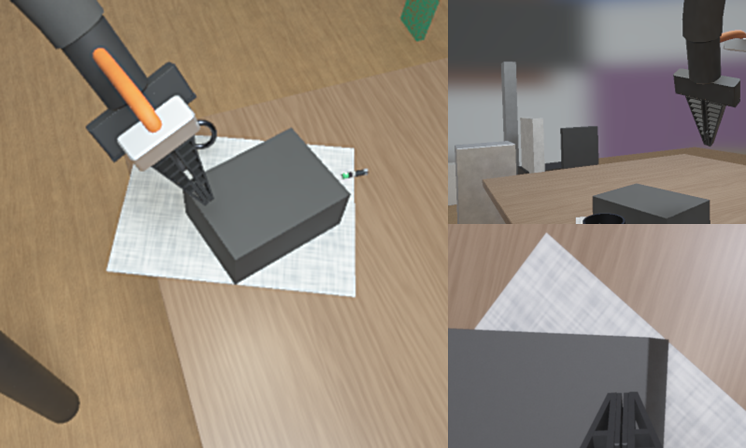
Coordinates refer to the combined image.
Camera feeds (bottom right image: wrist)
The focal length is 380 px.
What is the separation between the fingertips and the box at [532, 404]? About 170 mm.
